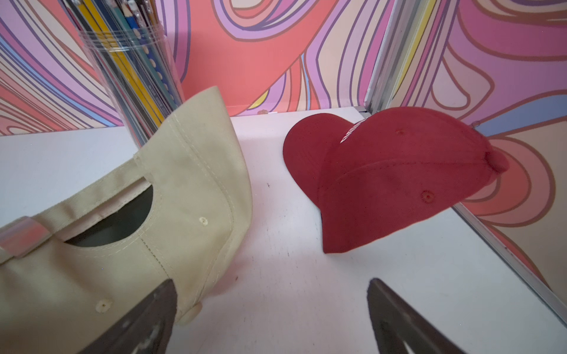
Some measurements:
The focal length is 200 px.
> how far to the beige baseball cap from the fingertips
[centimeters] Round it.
roughly 16 centimeters
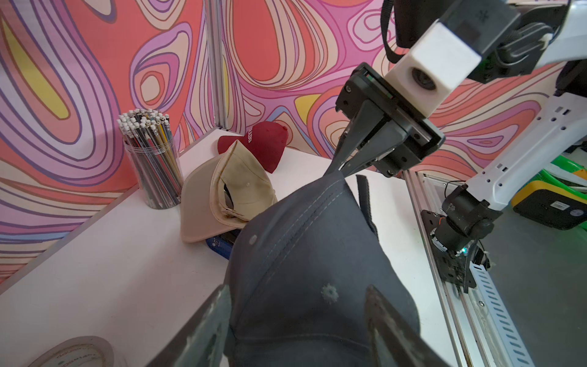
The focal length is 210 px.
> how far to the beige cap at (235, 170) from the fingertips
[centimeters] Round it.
roughly 42 centimeters
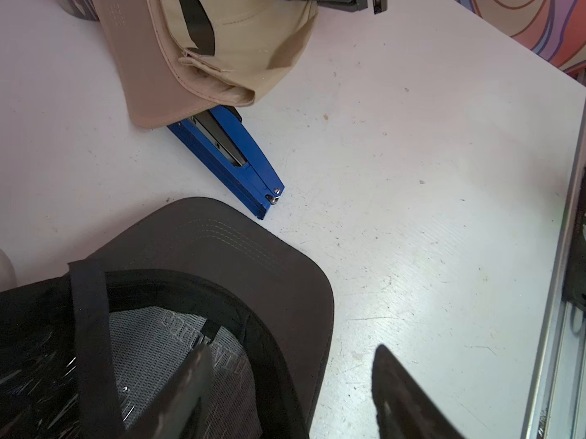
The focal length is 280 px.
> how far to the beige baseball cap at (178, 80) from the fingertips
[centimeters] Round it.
roughly 25 centimeters
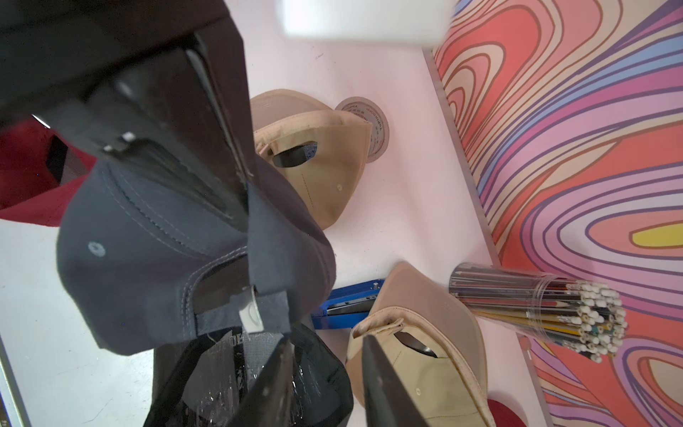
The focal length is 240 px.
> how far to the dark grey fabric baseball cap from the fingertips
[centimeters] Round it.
roughly 11 centimeters
